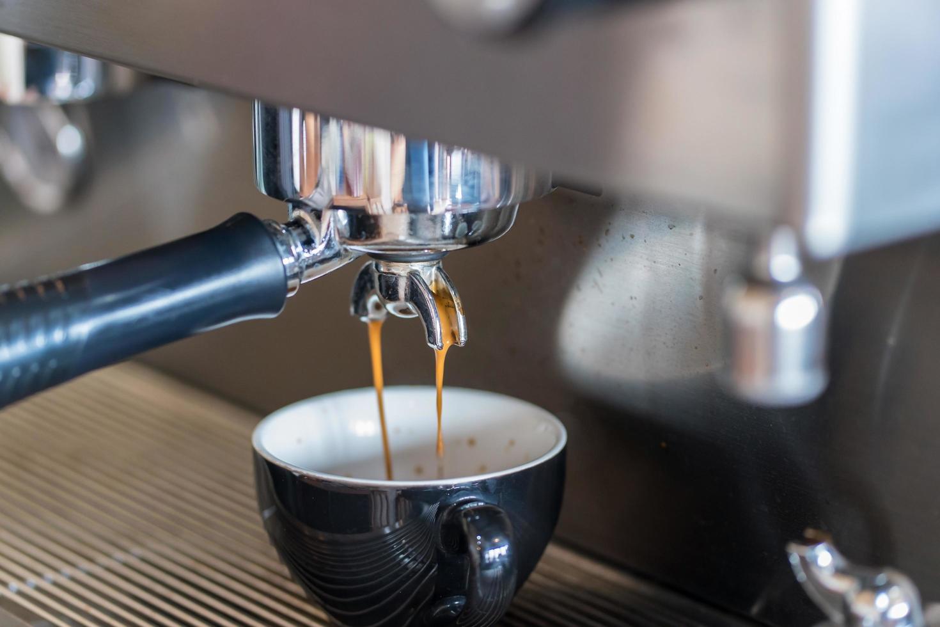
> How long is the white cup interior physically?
99 millimeters
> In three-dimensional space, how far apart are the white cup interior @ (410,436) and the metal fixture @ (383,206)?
140 millimeters
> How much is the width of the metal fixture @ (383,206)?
62 millimeters
